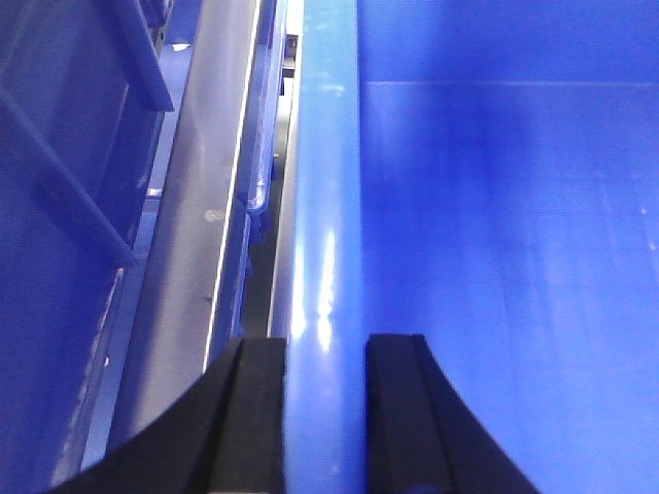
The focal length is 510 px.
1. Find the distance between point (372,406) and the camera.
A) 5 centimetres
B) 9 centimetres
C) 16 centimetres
B
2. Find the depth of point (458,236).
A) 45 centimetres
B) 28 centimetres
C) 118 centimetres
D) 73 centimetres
B
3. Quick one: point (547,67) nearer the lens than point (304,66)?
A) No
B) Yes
A
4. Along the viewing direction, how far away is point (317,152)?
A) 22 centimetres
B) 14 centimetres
B
